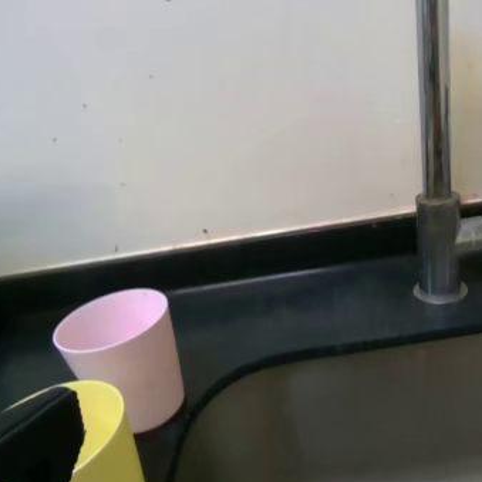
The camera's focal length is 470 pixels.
From the camera's view, if a tape measure were pulled out from the tap at (452,236) to reach the gripper, which way would it extend, left or right? left
If the pink cup at (101,333) and the tap at (452,236) swapped places, which one would move rightward in the picture, the tap at (452,236) or the pink cup at (101,333)? the pink cup
If this photo were flipped upside down, would the tap at (452,236) appear below the pink cup at (101,333)? yes
